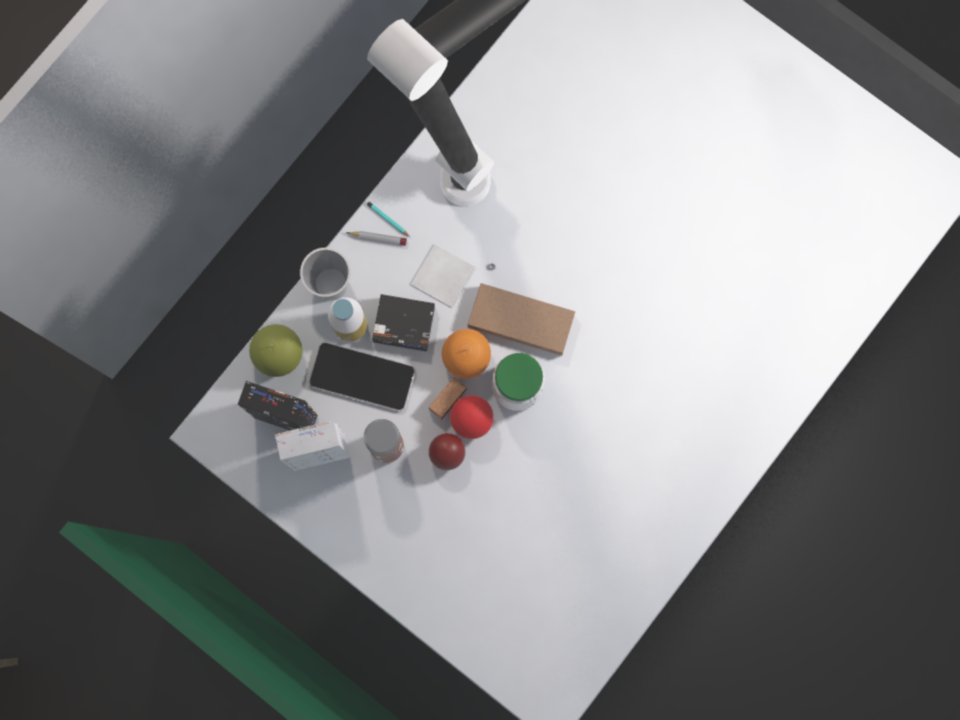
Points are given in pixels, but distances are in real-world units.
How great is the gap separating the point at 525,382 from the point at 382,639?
3.148 ft

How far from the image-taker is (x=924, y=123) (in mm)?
2334

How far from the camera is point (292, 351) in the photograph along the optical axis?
2237 mm

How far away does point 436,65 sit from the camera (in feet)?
5.332

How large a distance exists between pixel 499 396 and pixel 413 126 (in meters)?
1.071

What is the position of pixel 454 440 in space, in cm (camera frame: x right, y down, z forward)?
(-3.8, 12.1, 223.1)

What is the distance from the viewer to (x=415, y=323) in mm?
2279

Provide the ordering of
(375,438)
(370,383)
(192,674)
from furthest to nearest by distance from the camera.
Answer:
(192,674) > (370,383) > (375,438)

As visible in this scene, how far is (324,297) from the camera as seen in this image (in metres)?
2.250

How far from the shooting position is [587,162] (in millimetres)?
2353

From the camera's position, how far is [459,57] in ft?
10.328

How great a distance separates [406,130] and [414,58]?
1.518m

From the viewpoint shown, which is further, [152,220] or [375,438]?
[152,220]

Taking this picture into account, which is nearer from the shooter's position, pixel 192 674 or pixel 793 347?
pixel 793 347

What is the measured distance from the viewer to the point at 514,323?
2.283 meters

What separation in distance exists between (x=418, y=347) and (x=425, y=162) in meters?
0.305

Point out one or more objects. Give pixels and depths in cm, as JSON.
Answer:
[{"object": "box", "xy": [521, 319], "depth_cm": 228.4}, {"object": "cup", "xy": [326, 273], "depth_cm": 231.8}]

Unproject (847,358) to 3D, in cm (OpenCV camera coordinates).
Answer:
(57.2, -0.2, 230.3)
